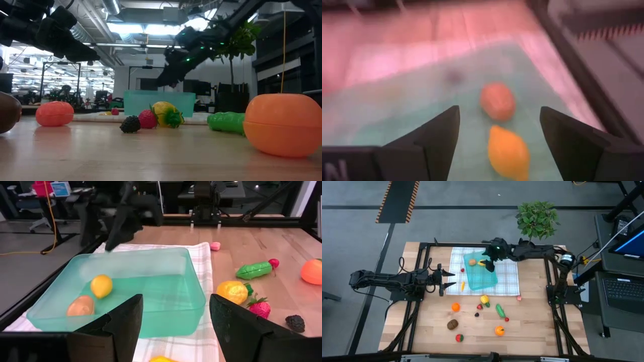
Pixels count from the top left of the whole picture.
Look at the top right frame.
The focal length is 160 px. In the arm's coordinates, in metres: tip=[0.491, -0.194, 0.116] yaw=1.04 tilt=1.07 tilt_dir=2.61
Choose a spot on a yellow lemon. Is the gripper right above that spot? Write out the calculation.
Yellow lemon: pixel (509, 152)
Going straight down, the gripper lands at: (491, 157)
Offset right in the image: about 0.018 m
Offset up in the image: about 0.001 m
Image right, in the arm's axes = (cos(yaw), sin(yaw)) = (cos(1.04), sin(1.04)) = (0.506, 0.862)
Image up, in the arm's axes = (-sin(yaw), cos(yaw)) = (-0.862, 0.506)
Move = offset right * image right + offset up * image up = 0.018 * (0.506, 0.862) + 0.001 * (-0.862, 0.506) = (0.008, 0.016) m
Target = tip + move = (0.491, -0.194) + (0.008, 0.016) = (0.499, -0.178) m
Distance to move = sqrt(0.008^2 + 0.016^2) = 0.018 m
Lined up (within 0.02 m)? 0.018 < 0.02, so yes
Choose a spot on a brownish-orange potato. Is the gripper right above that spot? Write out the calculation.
Brownish-orange potato: pixel (497, 100)
Going straight down, the gripper lands at: (491, 157)
Offset right in the image: about 0.010 m
Offset up in the image: about 0.065 m
Image right, in the arm's axes = (cos(yaw), sin(yaw)) = (cos(1.04), sin(1.04)) = (0.506, 0.862)
Image up, in the arm's axes = (-sin(yaw), cos(yaw)) = (-0.862, 0.506)
Move = offset right * image right + offset up * image up = 0.010 * (0.506, 0.862) + 0.065 * (-0.862, 0.506) = (-0.051, 0.042) m
Target = tip + move = (0.491, -0.194) + (-0.051, 0.042) = (0.440, -0.152) m
Distance to move = sqrt((-0.051)^2 + 0.042^2) = 0.066 m
Lined up (within 0.02 m)? 0.066 >= 0.02, so no
